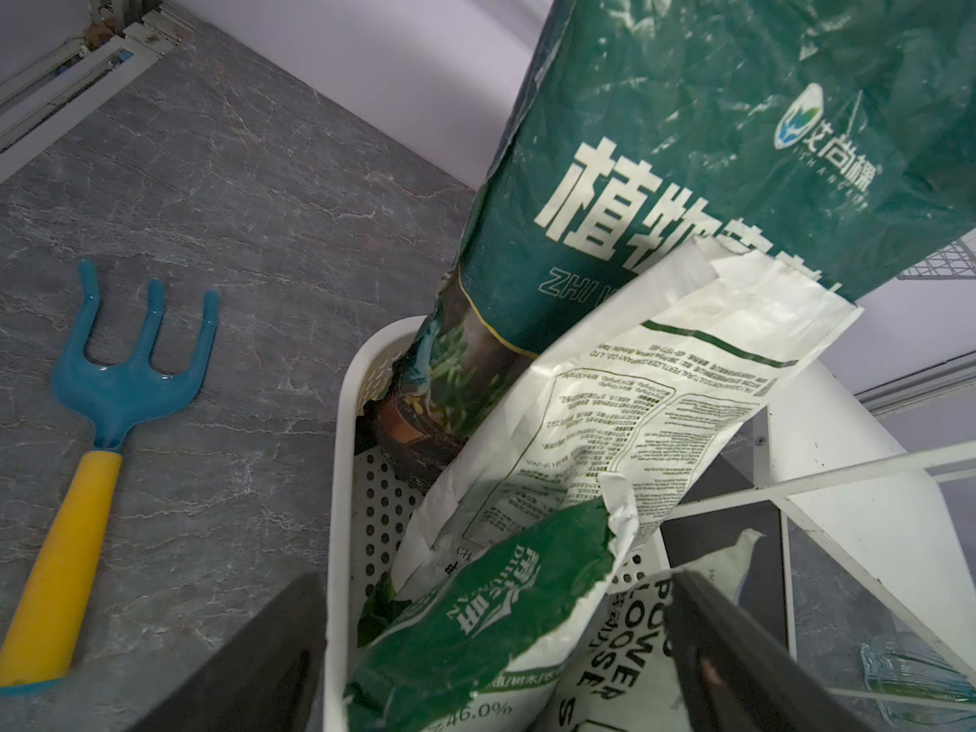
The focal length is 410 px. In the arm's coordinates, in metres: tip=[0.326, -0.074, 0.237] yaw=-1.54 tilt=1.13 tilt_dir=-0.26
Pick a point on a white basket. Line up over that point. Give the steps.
White basket: pixel (376, 501)
Where the gripper would land: (341, 622)
Offset right in the image ≈ 0.030 m
Offset up in the image ≈ 0.075 m
Image right, in the arm's axes = (cos(yaw), sin(yaw)) = (cos(-1.54), sin(-1.54)) = (0.031, -1.000)
Image up, in the arm's axes = (-sin(yaw), cos(yaw)) = (1.000, 0.031)
Move = offset right × image right + offset up × image up = 0.030 × (0.031, -1.000) + 0.075 × (1.000, 0.031) = (0.076, -0.028) m
Goal = tip + move = (0.326, -0.074) + (0.076, -0.028) = (0.402, -0.102) m
Length of the move = √(0.076² + (-0.028)²) = 0.081 m
Already lined up (within 0.02 m)? 0.081 ≥ 0.02, so no
